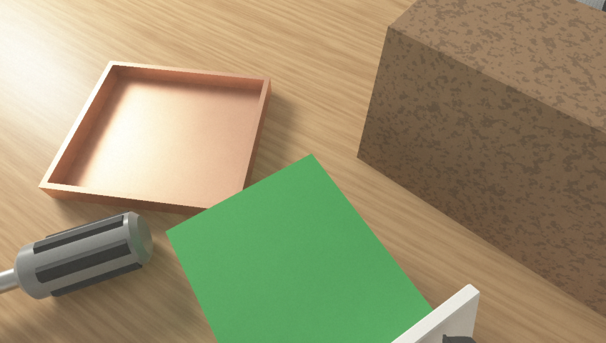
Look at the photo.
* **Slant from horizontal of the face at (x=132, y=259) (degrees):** 69°
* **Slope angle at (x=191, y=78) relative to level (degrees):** 90°
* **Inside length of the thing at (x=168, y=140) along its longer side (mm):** 99 mm
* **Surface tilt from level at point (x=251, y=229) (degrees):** 0°
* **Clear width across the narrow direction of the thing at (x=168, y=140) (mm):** 87 mm
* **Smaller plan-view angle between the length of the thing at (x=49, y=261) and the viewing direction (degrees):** 69°
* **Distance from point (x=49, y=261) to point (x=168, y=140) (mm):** 88 mm
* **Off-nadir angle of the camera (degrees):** 31°
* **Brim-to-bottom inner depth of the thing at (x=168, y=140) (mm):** 10 mm
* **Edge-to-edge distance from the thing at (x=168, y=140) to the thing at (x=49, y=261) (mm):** 8 mm
